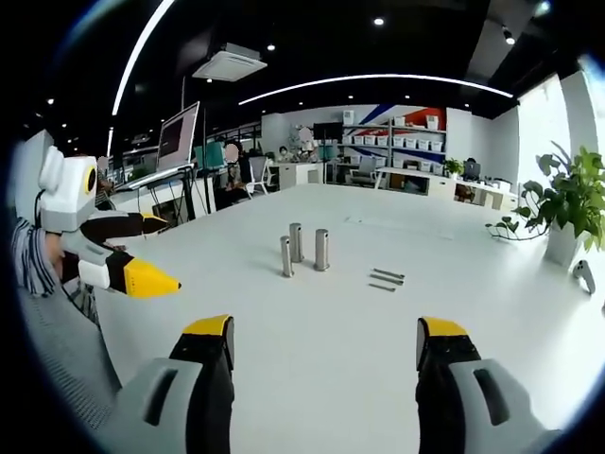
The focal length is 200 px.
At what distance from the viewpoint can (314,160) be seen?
4190 mm

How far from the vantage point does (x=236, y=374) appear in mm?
140

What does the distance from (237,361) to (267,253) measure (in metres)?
0.233

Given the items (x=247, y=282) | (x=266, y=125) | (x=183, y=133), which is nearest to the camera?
(x=247, y=282)

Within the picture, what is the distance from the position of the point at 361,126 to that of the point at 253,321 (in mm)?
5570

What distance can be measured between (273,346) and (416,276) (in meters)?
0.237

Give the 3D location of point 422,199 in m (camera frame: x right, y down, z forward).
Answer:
(0.515, -0.154, 0.852)

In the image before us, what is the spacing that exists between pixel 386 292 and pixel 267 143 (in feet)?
19.566

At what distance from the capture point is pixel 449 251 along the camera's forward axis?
0.360m

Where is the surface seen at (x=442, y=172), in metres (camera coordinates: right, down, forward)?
(3.044, -1.389, 3.891)

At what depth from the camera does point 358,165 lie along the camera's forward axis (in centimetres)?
485.2

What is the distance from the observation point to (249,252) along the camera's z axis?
0.373m

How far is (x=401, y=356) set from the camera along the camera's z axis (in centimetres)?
15.8

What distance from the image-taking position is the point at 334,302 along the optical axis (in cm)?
24.4

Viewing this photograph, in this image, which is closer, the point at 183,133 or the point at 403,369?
the point at 403,369

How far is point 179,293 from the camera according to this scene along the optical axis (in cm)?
23.9

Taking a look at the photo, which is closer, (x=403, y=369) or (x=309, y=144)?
(x=403, y=369)
